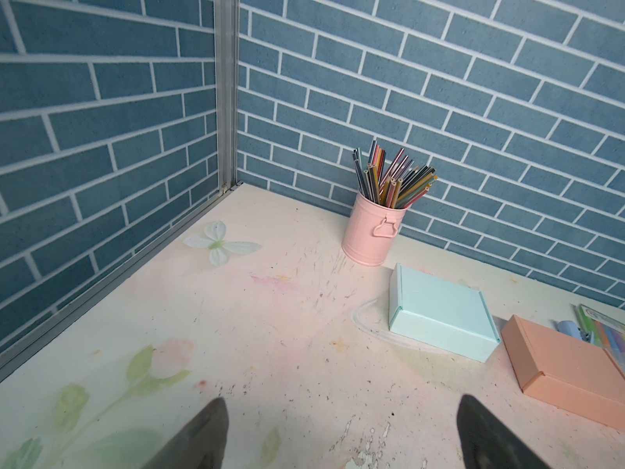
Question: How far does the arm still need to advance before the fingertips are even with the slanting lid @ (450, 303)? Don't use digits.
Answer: Twenty-seven centimetres.

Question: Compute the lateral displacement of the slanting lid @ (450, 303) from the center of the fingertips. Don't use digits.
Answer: Right: seventeen centimetres.

